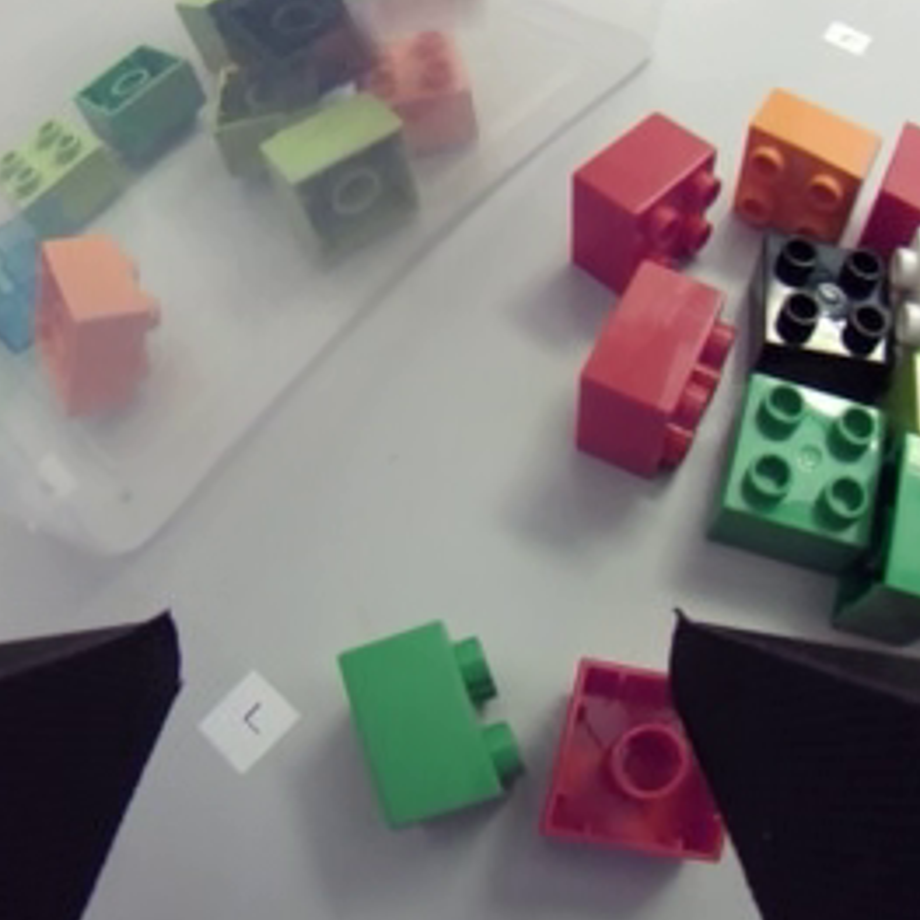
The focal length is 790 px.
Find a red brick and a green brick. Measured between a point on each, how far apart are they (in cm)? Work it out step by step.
Red brick: at (631, 764), depth ~ 12.7 cm
Green brick: at (428, 722), depth ~ 12.3 cm
Gap in the image plane ~ 3.7 cm
Depth gap = 12.7 - 12.3 = 0.4 cm
Straight-line distance = sqrt(gap in the image plane**2 + depth gap**2) = sqrt(3.7**2 + 0.4**2) = 3.7 cm
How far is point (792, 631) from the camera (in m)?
0.15
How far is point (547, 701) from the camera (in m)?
0.15
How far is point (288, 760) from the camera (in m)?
0.15
